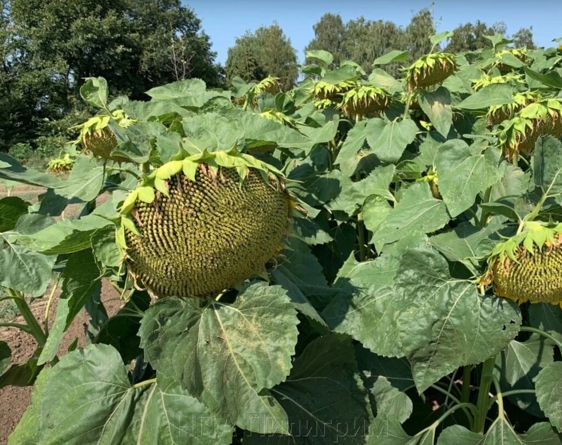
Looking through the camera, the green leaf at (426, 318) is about 1.254 meters away.
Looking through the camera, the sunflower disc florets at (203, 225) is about 1.013 meters away.
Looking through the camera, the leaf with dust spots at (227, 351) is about 1.069 meters away.
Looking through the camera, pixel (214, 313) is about 1.096 meters away.
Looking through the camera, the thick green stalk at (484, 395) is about 1.410 meters away.
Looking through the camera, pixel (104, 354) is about 1.236 meters away.
